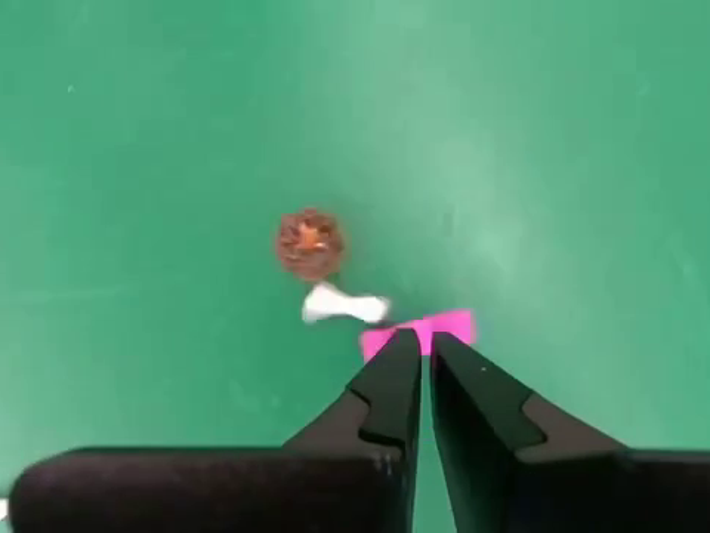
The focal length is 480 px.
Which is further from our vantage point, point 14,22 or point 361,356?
point 14,22

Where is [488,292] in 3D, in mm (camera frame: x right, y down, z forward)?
(45, 9, 160)

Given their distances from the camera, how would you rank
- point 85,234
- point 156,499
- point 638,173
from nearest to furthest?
point 156,499
point 638,173
point 85,234

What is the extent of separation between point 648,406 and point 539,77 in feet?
0.383

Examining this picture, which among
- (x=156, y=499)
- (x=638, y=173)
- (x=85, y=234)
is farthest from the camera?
(x=85, y=234)

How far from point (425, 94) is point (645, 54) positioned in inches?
3.05

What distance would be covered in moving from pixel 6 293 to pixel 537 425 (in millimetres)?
192

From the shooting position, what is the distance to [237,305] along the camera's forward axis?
171mm

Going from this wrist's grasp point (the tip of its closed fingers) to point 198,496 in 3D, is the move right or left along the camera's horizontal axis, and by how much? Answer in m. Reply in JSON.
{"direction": "left", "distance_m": 0.028}

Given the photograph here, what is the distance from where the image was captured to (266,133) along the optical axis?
0.572 ft

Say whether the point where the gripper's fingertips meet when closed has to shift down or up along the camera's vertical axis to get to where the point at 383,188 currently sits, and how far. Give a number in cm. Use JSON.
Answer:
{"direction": "up", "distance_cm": 4.6}

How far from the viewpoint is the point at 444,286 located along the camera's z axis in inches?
6.39

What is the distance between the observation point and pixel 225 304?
0.171 metres

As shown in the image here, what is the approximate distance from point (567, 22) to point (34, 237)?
0.207 metres

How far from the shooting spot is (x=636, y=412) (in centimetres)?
15.1

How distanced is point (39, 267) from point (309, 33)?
0.130 m

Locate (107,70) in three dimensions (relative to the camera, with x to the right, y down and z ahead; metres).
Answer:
(-0.092, -0.073, 0.183)

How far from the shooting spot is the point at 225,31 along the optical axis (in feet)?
0.587

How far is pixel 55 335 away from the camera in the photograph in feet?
0.583

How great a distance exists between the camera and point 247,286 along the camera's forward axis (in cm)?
17.1

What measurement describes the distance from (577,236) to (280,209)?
0.337 feet

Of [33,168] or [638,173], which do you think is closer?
[638,173]

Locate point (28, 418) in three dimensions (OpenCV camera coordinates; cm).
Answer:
(-11.6, 5.4, 17.6)

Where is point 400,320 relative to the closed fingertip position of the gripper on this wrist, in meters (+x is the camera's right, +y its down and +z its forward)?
(-0.002, 0.000, 0.055)

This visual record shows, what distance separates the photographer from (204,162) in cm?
17.6

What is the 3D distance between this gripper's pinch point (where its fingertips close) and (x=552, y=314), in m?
0.069
